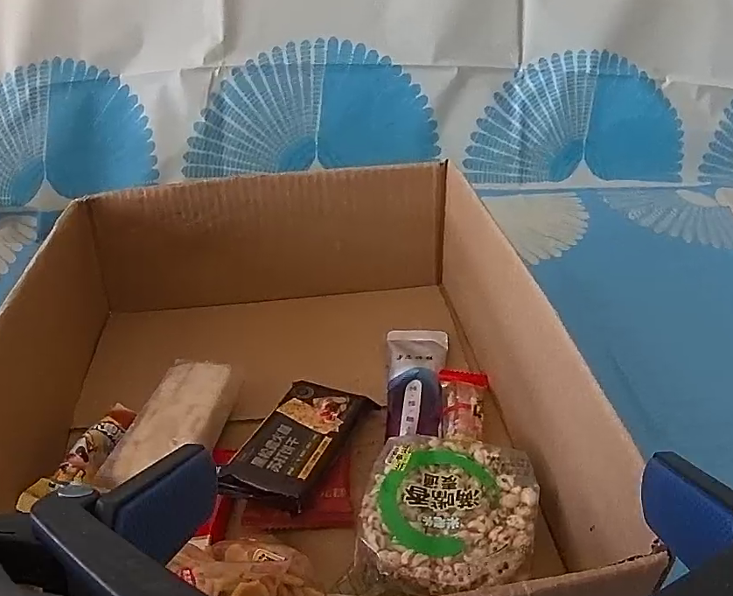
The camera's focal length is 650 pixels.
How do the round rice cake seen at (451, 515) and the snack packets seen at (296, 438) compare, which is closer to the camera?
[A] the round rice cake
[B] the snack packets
[A]

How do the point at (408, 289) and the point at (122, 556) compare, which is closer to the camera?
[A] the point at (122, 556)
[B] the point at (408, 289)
[A]

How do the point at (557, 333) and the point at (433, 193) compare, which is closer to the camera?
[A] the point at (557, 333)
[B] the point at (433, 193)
[A]

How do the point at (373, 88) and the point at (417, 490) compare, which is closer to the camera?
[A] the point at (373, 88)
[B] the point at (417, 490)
[B]

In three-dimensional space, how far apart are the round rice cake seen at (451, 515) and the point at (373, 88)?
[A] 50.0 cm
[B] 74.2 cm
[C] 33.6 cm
[A]

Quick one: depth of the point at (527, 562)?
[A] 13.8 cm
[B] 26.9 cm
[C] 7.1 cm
[B]

